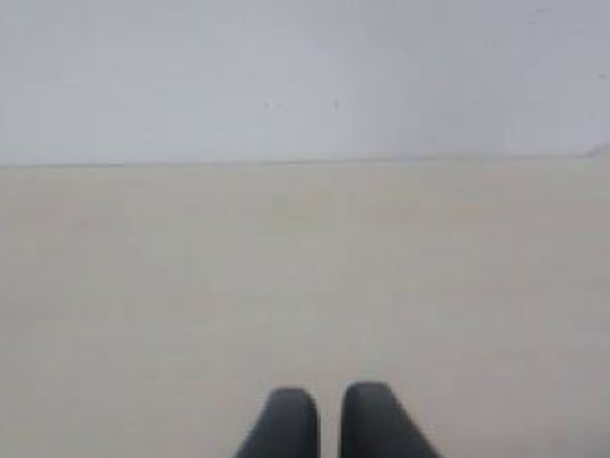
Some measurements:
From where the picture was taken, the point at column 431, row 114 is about 701 mm away.
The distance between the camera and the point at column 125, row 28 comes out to 639 mm.
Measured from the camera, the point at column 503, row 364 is 476 mm away.
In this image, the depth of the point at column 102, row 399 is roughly 442 mm.
